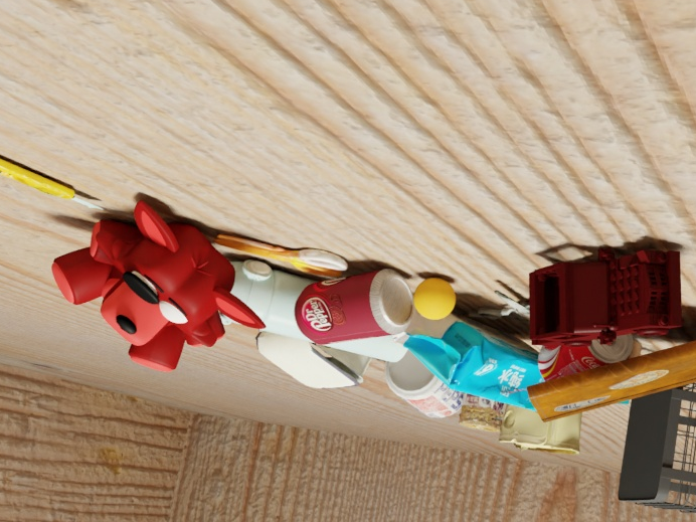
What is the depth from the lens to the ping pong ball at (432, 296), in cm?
88.2
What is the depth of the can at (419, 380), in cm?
118.1
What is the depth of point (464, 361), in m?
0.977
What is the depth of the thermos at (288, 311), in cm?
98.5
